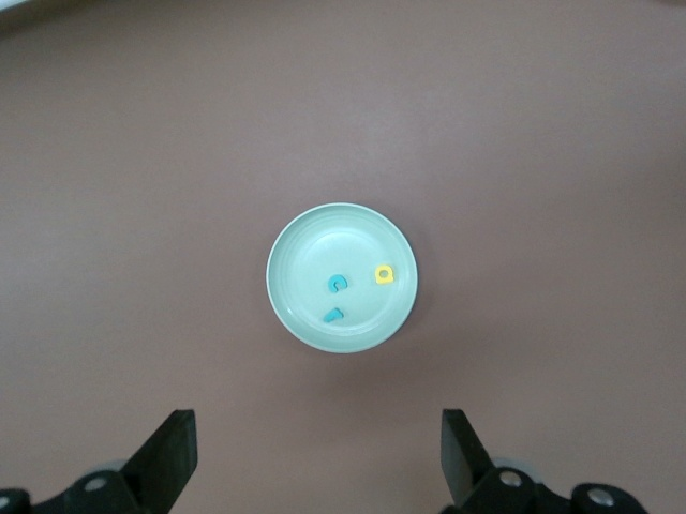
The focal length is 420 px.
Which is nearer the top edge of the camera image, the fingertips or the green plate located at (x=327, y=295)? The green plate located at (x=327, y=295).
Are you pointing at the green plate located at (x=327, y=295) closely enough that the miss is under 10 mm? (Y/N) N
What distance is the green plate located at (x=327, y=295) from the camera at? Around 563 mm.
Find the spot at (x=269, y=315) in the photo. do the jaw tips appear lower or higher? Lower.
